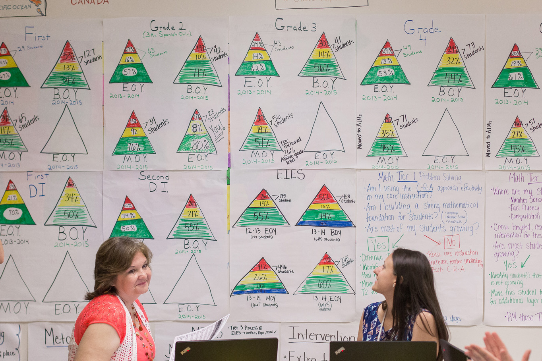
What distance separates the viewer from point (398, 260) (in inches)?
119

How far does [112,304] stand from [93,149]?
1494 mm

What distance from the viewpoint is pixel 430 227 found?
3731 millimetres

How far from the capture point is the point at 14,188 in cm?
383

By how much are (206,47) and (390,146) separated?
1358mm

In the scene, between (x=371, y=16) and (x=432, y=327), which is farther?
(x=371, y=16)

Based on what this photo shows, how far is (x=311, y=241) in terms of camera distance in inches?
148

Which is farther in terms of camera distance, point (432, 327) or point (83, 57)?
point (83, 57)

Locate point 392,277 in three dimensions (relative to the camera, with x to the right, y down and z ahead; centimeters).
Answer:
(63, 50, 302)

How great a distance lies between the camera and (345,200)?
3.75 meters

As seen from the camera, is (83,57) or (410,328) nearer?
(410,328)

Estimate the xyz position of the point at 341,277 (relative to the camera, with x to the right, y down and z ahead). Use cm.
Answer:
(45, 63, 373)

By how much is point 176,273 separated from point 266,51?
1567 mm

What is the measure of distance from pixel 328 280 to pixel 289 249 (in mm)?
325

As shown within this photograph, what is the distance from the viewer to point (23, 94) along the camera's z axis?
3858 millimetres

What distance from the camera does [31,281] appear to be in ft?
12.4

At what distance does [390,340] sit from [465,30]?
2.07m

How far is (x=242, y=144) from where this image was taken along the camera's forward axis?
3.79 metres

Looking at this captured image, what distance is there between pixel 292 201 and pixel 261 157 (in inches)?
13.8

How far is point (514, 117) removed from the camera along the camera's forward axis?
3759 mm

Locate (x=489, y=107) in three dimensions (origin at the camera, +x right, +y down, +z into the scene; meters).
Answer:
(1.39, -0.46, 3.76)
